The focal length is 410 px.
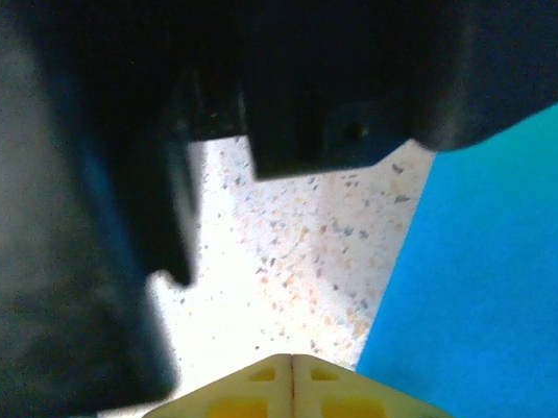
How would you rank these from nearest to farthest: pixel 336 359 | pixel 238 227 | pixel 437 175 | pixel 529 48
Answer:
pixel 529 48 → pixel 437 175 → pixel 336 359 → pixel 238 227

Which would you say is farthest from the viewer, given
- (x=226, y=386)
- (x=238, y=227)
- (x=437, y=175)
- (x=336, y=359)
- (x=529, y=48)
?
(x=238, y=227)

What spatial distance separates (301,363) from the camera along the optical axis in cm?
8.2

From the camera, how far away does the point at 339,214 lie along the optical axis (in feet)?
0.379

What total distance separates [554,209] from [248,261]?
0.093m

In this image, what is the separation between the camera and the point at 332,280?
0.118 meters

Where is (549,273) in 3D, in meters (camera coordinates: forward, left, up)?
(0.080, -0.054, -0.013)

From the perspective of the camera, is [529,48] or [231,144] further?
[231,144]

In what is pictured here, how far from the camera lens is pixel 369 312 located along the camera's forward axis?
0.359 ft

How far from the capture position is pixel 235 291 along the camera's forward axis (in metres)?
0.148

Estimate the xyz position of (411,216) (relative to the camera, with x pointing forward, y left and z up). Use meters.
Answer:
(0.101, -0.033, -0.002)

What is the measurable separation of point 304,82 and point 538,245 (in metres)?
0.067

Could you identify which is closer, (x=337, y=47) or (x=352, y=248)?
(x=337, y=47)

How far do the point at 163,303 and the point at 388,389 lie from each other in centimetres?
13.1

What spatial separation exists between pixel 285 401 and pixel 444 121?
0.051 metres

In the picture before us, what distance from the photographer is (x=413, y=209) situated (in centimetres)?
10.0

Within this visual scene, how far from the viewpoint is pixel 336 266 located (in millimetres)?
117

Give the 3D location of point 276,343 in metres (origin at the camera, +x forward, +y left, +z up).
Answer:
(0.134, 0.001, -0.045)

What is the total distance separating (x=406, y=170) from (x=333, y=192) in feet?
0.076

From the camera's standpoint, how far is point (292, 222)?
5.03 inches

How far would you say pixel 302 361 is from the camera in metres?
0.083

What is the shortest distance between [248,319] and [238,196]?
0.044m

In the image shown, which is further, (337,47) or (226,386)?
(226,386)
